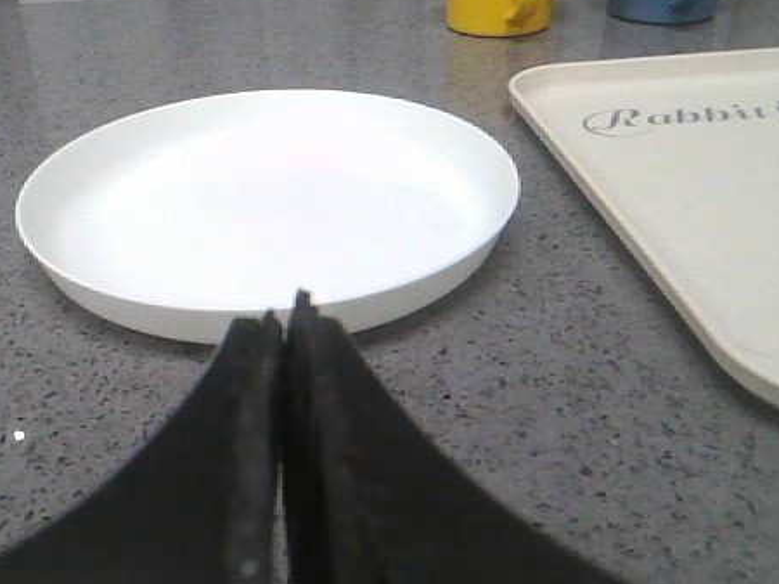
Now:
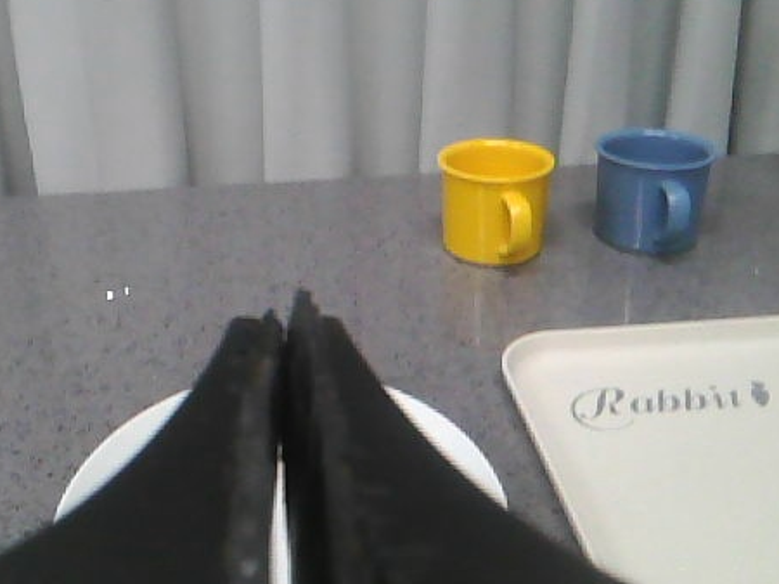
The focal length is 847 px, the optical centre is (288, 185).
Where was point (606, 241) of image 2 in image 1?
[620, 17]
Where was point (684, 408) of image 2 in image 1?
[705, 120]
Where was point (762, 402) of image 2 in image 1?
out of view
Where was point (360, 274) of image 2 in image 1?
[359, 47]
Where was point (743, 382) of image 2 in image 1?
[768, 101]
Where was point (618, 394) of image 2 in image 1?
[634, 113]
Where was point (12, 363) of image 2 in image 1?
out of view
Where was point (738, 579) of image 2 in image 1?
[768, 229]
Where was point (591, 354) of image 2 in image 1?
[604, 87]
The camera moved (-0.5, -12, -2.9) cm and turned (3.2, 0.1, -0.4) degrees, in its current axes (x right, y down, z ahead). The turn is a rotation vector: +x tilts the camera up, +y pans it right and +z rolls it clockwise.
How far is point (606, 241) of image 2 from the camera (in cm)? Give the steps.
In image 1: (620, 17)
Lens distortion: small
Corrected for the turn = (620, 17) rotated by (-3.2, -0.1, 0.4) degrees = (616, 68)
Parallax in y = 68 − 241 = -173 px
Pixels from centre = 68 − 185 = -117 px
Depth = (focal length × move down − pixels from centre × move ahead) / parallax = (847 × (-12) − (-117) × (-2.9)) / (-173) = (-10164 − 339.3) / (-173) = -10503.3 / (-173) = 60.7 cm
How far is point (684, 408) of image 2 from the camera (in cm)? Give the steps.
In image 1: (705, 120)
Lens distortion: small
Corrected for the turn = (705, 120) rotated by (-3.2, -0.1, 0.4) degrees = (702, 170)
Parallax in y = 170 − 408 = -238 px
Pixels from centre = 170 − 185 = -15 px
Depth = (focal length × move down − pixels from centre × move ahead) / parallax = (847 × (-12) − (-15) × (-2.9)) / (-238) = (-10164 − 43.5) / (-238) = -10207.5 / (-238) = 42.9 cm
